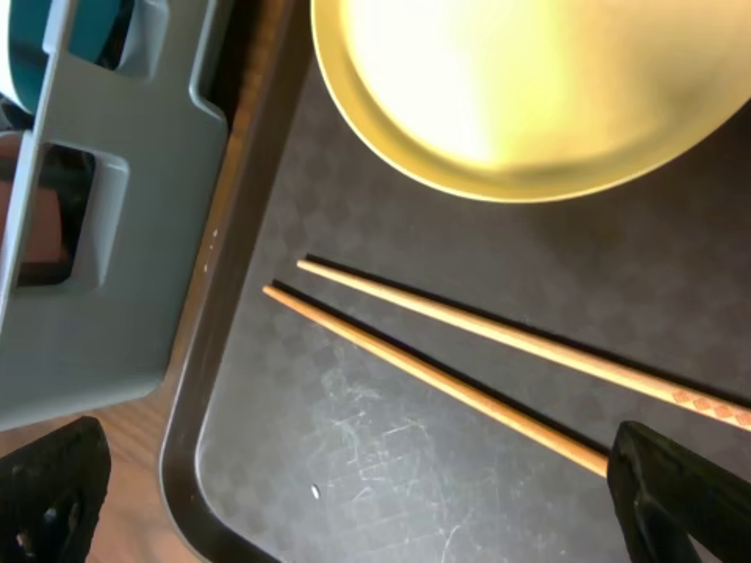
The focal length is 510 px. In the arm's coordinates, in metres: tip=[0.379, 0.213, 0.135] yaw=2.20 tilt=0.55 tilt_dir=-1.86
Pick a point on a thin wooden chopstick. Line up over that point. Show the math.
Thin wooden chopstick: pixel (720, 408)
Spot straight below the gripper: (464, 357)
Offset right in the image ~ 0.096 m
Offset up in the image ~ -0.014 m
Image right, in the arm's axes = (cos(yaw), sin(yaw)) = (cos(2.20), sin(2.20)) = (-0.589, 0.808)
Image up, in the arm's axes = (-sin(yaw), cos(yaw)) = (-0.808, -0.589)
Move = offset right * image right + offset up * image up = 0.096 * (-0.589, 0.808) + (-0.014) * (-0.808, -0.589) = (-0.045, 0.086) m
New position = tip + move = (0.379, 0.213) + (-0.045, 0.086) = (0.334, 0.299) m
Distance to move = sqrt((-0.045)**2 + 0.086**2) = 0.097 m
Lined up before the move (within 0.02 m)? 0.097 >= 0.02, so no
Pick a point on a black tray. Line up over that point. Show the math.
Black tray: pixel (686, 271)
Spot straight below the gripper: (464, 357)
Offset right in the image ~ 0.085 m
Offset up in the image ~ 0.038 m
Image right, in the arm's axes = (cos(yaw), sin(yaw)) = (cos(2.20), sin(2.20)) = (-0.589, 0.808)
Image up, in the arm's axes = (-sin(yaw), cos(yaw)) = (-0.808, -0.589)
Move = offset right * image right + offset up * image up = 0.085 * (-0.589, 0.808) + 0.038 * (-0.808, -0.589) = (-0.081, 0.046) m
New position = tip + move = (0.379, 0.213) + (-0.081, 0.046) = (0.298, 0.259) m
Distance to move = sqrt((-0.081)**2 + 0.046**2) = 0.093 m
Lined up before the move (within 0.02 m)? 0.093 >= 0.02, so no
